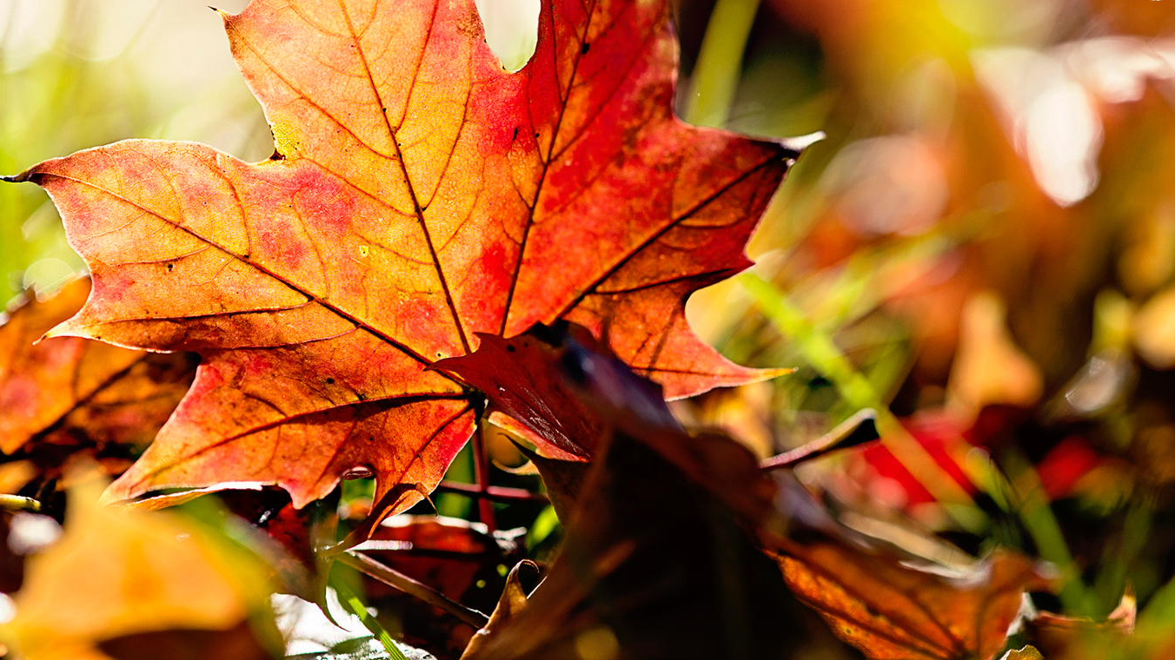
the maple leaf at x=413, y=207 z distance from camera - 21.8 cm
